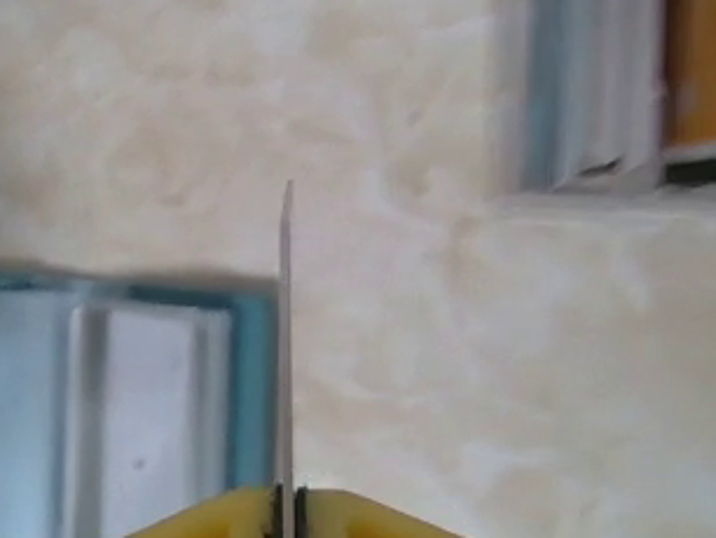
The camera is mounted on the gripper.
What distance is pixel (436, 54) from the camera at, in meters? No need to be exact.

Depth: 0.27 m.

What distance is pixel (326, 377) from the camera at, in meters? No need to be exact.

Depth: 0.29 m.

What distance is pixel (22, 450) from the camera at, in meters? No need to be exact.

Depth: 0.33 m.

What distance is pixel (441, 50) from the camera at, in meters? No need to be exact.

Depth: 0.27 m.

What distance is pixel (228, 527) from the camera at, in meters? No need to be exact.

Depth: 0.08 m.

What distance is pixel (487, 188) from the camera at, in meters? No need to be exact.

Depth: 0.26 m.

